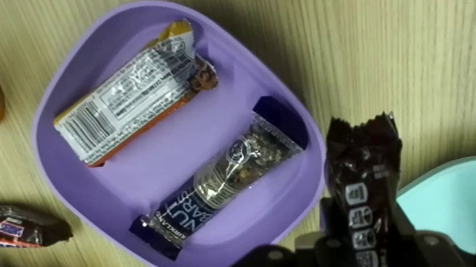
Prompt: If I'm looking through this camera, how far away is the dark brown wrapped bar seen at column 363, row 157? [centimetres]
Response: 14.5 centimetres.

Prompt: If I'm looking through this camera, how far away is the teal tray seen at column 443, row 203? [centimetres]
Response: 30.6 centimetres.

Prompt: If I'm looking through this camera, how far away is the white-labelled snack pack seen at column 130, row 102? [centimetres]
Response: 26.3 centimetres.

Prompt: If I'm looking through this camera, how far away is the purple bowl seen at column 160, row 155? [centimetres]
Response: 31.1 centimetres.

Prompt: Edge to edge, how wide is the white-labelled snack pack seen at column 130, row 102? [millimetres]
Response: 40 millimetres.

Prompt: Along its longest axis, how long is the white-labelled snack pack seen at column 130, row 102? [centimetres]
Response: 10.9 centimetres.

